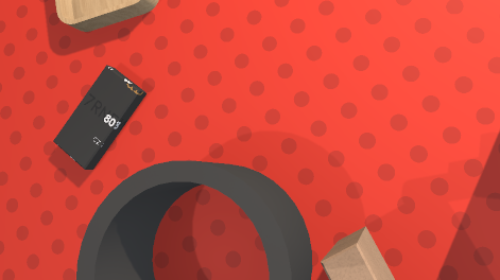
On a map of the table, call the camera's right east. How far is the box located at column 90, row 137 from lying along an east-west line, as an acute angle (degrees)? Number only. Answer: 53
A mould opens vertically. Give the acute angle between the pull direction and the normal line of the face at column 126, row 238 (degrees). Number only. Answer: 90
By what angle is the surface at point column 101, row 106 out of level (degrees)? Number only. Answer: 0
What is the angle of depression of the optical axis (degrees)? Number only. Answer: 72
